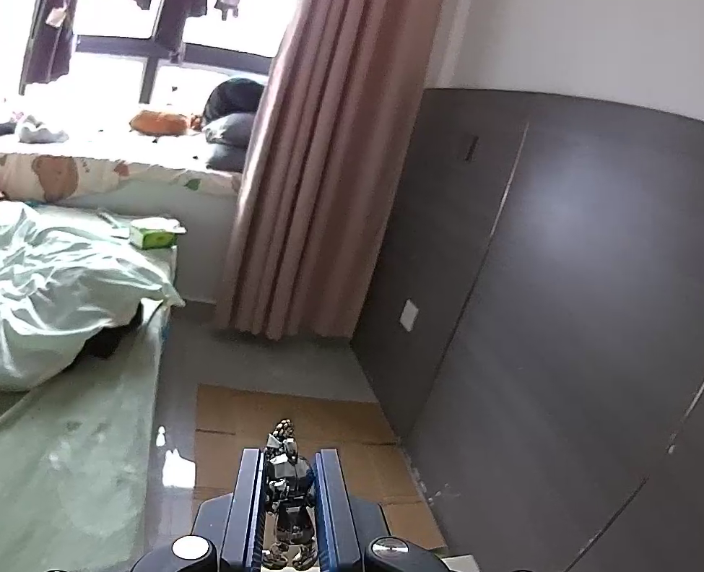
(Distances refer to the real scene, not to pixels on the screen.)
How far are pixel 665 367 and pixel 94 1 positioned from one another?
9.393ft

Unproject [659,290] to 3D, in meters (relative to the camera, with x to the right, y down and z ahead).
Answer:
(0.571, -0.014, 0.680)

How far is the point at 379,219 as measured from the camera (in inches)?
69.25

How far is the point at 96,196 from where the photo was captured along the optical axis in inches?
57.86

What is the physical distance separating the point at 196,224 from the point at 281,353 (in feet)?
2.028

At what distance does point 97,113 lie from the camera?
2.044 meters

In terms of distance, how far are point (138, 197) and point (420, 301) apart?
3.609ft

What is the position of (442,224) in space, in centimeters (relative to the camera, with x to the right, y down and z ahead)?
(29.9, -20.2, 143.3)

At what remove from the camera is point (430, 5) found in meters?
1.471

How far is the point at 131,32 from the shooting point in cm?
200.6

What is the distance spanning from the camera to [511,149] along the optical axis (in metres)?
1.150

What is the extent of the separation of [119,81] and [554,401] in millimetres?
2540

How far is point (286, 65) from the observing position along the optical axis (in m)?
1.393

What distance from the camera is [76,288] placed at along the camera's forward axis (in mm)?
691

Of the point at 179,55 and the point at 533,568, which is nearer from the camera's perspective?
the point at 533,568

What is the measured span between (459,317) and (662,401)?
693mm

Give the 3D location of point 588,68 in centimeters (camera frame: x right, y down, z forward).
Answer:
(59.9, -55.1, 90.2)

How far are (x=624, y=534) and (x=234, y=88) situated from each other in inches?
76.39

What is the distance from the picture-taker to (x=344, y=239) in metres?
1.726

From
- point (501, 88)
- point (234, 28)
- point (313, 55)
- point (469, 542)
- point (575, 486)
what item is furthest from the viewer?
point (234, 28)

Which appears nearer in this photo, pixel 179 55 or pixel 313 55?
pixel 313 55

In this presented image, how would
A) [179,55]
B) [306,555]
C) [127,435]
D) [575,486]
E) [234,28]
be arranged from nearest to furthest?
[306,555] < [127,435] < [575,486] < [179,55] < [234,28]

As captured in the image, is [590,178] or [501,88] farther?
[501,88]
